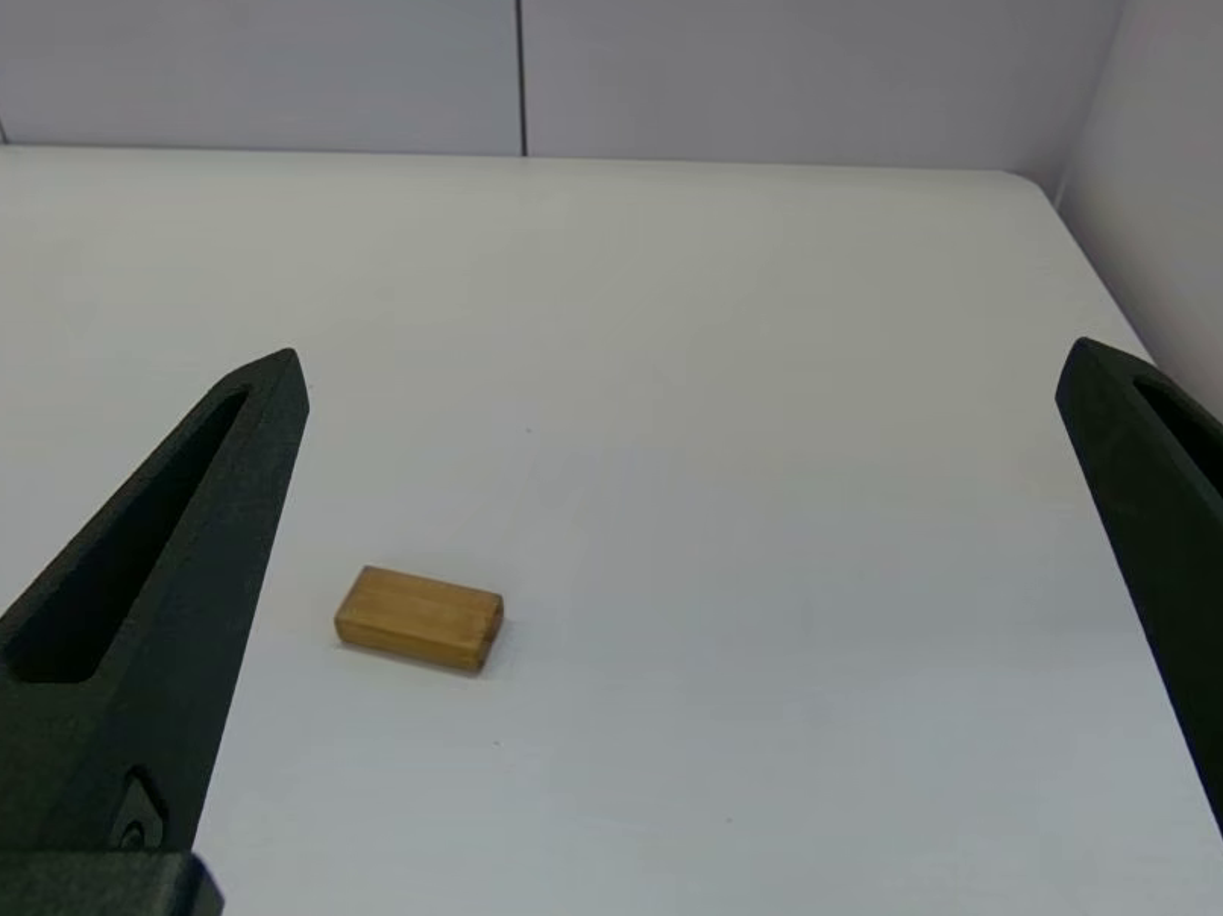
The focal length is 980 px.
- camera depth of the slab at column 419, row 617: 34.0 cm
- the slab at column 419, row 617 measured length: 5.6 cm
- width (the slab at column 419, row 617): 2.9 cm
